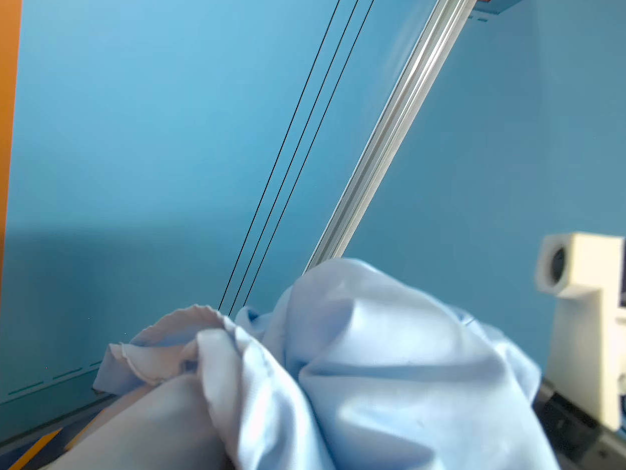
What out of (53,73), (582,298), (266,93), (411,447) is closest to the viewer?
(411,447)

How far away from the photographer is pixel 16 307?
0.274 metres

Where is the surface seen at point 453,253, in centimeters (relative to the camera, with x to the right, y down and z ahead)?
(24.4, 3.3, 66.0)

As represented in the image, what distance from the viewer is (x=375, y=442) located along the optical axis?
7.7cm

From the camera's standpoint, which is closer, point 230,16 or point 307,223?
point 230,16

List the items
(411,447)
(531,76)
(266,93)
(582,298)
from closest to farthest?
(411,447) → (582,298) → (266,93) → (531,76)

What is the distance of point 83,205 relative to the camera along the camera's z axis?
28.4 centimetres

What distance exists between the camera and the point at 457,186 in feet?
2.140

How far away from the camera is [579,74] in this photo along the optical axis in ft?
1.863

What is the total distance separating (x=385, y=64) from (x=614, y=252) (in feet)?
1.596

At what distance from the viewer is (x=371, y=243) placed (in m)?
0.736

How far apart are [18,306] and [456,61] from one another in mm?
723

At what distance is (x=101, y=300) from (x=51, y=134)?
18.9 cm

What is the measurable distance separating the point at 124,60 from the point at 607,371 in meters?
0.356

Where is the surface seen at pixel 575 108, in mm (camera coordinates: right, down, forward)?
(369, -168, 571)

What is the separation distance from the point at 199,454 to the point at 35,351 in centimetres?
35.7

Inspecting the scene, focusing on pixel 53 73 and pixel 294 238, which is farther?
pixel 294 238

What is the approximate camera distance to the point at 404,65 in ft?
2.118

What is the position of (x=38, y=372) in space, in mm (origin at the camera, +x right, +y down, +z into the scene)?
(-310, 146, 326)

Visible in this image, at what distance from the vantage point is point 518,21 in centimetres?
60.1

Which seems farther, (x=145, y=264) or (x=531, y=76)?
(x=531, y=76)

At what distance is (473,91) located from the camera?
0.635 metres

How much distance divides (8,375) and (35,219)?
17.6 cm
